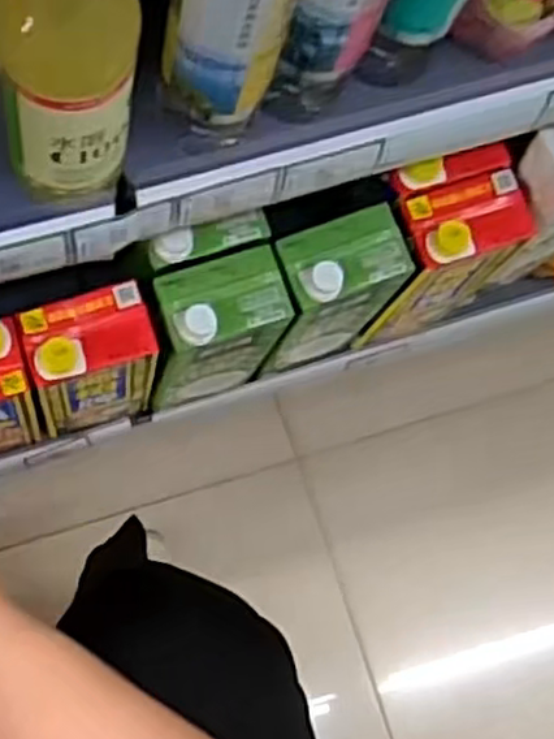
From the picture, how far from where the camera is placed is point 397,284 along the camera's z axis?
727mm

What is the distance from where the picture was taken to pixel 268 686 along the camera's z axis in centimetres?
47.7

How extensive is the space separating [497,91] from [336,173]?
0.11 m

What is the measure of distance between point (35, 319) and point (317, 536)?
436 millimetres

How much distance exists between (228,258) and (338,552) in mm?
476

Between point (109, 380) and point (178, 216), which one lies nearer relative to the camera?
point (178, 216)

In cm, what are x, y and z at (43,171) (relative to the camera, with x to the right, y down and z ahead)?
(-11.8, -9.9, 46.2)

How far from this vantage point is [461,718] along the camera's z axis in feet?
3.28

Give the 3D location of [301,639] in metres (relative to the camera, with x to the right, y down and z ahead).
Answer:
(0.026, 0.281, 0.929)

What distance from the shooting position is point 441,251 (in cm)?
71.2

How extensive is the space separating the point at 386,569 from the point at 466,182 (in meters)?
0.48

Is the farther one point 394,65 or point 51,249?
point 394,65

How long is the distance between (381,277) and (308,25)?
264 millimetres

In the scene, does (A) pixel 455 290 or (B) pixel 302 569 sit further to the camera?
(B) pixel 302 569

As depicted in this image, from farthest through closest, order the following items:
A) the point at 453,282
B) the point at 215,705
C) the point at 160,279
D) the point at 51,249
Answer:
the point at 453,282, the point at 160,279, the point at 51,249, the point at 215,705

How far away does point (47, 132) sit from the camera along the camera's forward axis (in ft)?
1.44

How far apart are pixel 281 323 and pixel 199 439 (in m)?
0.32

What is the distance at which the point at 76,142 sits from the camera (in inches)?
17.51

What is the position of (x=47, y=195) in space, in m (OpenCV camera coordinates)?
(-0.129, -0.096, 0.511)

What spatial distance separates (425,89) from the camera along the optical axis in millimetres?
573

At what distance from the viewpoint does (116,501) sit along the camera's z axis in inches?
36.96

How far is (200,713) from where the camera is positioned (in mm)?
444

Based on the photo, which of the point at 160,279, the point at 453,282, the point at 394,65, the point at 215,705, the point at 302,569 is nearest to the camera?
the point at 215,705
